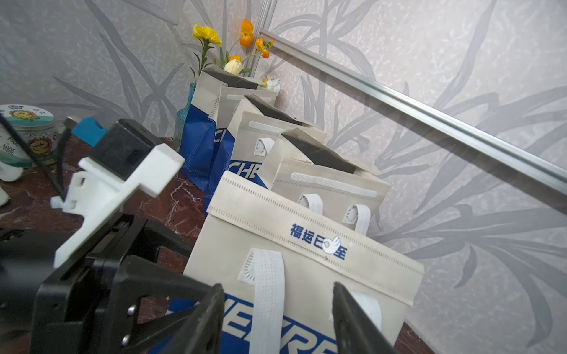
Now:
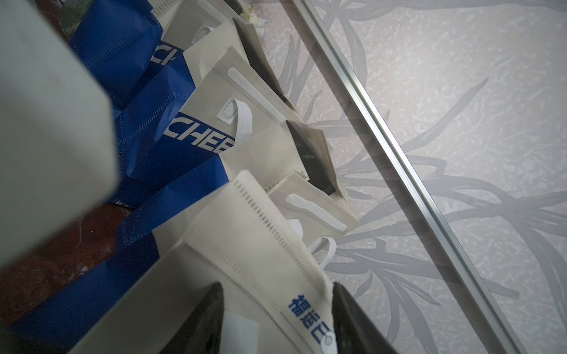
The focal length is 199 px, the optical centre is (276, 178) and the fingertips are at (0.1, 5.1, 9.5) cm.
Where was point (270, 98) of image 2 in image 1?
[285, 126]
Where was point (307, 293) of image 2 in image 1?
[299, 222]
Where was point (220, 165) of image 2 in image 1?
[259, 179]
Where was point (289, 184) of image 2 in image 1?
[285, 166]
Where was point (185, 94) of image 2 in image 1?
[234, 150]
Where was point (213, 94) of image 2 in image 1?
[246, 142]
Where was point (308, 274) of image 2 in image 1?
[297, 212]
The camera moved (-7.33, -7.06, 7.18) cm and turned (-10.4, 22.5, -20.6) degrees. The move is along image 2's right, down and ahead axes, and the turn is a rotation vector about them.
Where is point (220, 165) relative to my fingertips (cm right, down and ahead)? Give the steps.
Match in image 1: (259, 179)
Lens distortion: small
With the camera's turn undone = (259, 179) rotated by (10.4, -22.5, 20.6) degrees = (181, 118)
Disparity in y = 118 - 165 = -47 px
Pixels from centre = 118 - 178 = -60 px
Depth = (focal length * move down - pixels from centre * move ahead) / disparity = (199 * (-7.06) - (-60) * 7.18) / (-47) = (-1404.94 - (-430.8)) / (-47) = -974.14 / (-47) = 20.7 cm
Right of the camera = (x - centre x) * depth / focal length = (220 - 276) * 20.7 / 199 = -5.8 cm
Down from the camera = (y - centre y) * depth / focal length = (165 - 178) * 20.7 / 199 = -1.4 cm
Offset = (right, down, depth) - fingertips = (-5.8, -1.4, 20.7) - (0.1, 5.1, 9.5) = (-5.9, -6.5, 11.2) cm
Is that point where the fingertips would close? no
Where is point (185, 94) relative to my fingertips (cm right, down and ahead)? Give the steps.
Match in image 1: (234, 150)
Lens distortion: small
With the camera's turn undone = (234, 150) rotated by (10.4, -22.5, 20.6) degrees = (160, 71)
Disparity in x = 160 - 185 = -25 px
Pixels from centre = 160 - 276 = -116 px
Depth = (focal length * move right - pixels from centre * move ahead) / disparity = (199 * (-7.33) - (-116) * 7.18) / (-25) = (-1458.67 - (-832.88)) / (-25) = -625.79 / (-25) = 25.0 cm
Right of the camera ~ -11.5 cm
Down from the camera ~ -9.8 cm
Offset = (right, down, depth) - fingertips = (-11.5, -9.8, 25.0) - (0.1, 5.1, 9.5) = (-11.6, -14.9, 15.5) cm
Is that point where the fingertips would close? no
